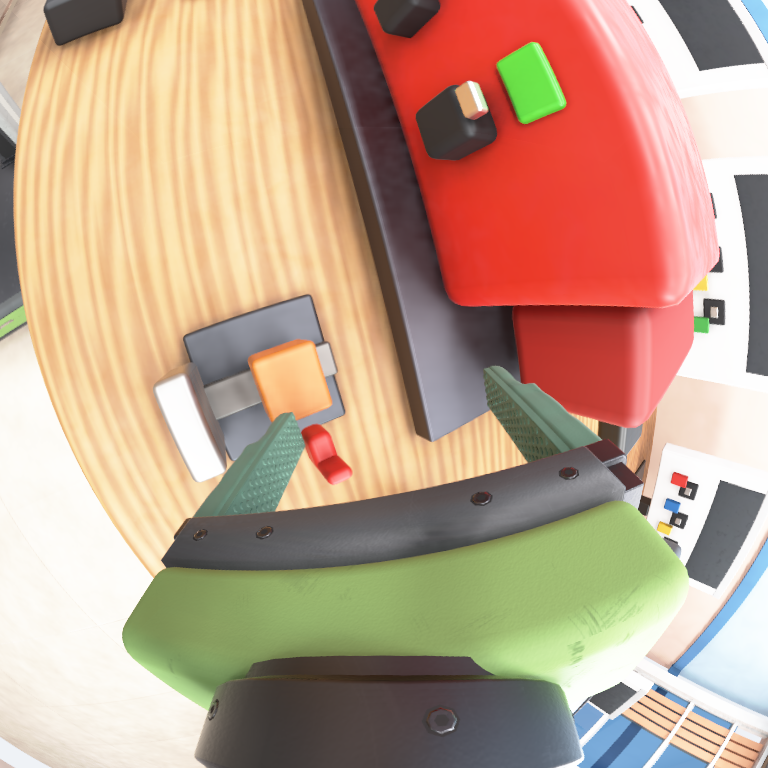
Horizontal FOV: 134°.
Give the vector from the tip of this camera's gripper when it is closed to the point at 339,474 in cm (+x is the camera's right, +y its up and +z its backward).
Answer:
(-2.9, -3.6, 0.7)

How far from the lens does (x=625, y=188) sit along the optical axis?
0.112m

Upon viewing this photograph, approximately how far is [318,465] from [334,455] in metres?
0.012

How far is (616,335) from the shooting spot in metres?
0.194

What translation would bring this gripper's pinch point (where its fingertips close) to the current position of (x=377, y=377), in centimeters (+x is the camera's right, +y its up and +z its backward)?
(-1.0, 2.1, -12.0)

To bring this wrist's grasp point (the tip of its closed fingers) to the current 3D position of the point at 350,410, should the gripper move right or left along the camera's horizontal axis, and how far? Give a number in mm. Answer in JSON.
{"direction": "left", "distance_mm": 34}

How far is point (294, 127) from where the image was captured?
224 mm

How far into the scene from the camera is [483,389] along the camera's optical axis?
0.333 meters

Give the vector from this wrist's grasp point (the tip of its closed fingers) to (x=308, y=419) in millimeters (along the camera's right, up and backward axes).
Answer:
(-67, -15, -84)

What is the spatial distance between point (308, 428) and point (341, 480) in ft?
0.147

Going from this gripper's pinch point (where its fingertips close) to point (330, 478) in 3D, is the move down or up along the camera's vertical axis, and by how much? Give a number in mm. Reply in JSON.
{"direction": "down", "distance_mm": 38}

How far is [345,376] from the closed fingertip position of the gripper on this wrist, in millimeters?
114

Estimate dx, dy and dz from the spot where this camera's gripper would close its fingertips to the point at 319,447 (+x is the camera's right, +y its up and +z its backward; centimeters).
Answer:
(-4.3, -2.4, -0.7)

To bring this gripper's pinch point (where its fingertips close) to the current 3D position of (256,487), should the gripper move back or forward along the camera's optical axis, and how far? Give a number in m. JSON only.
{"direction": "back", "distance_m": 0.061}

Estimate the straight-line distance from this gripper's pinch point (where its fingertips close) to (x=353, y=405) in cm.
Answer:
11.8

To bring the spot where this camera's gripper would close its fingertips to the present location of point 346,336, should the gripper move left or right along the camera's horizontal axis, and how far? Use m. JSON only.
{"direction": "left", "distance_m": 0.037}

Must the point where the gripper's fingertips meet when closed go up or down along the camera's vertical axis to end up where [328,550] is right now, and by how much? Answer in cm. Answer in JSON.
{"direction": "down", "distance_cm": 1.9}

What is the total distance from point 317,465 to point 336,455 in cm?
1.3

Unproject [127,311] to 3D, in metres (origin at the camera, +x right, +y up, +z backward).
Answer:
(-0.197, 0.056, -0.193)

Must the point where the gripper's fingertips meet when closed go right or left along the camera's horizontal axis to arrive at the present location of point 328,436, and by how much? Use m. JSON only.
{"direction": "left", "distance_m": 0.037}
